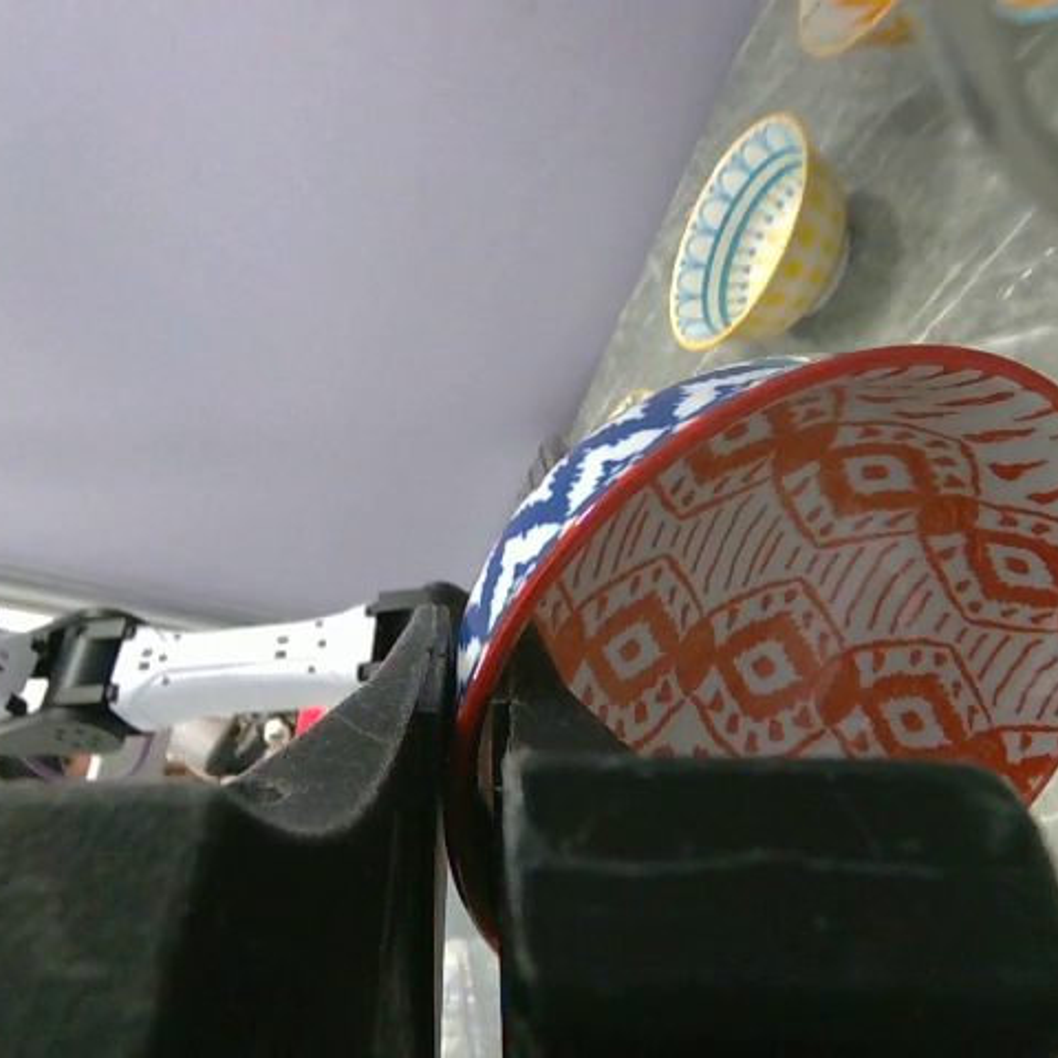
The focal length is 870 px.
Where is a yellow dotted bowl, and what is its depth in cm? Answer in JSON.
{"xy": [754, 241], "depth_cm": 49.5}
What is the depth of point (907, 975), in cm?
3.0
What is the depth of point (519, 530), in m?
0.120
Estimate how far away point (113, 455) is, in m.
0.801
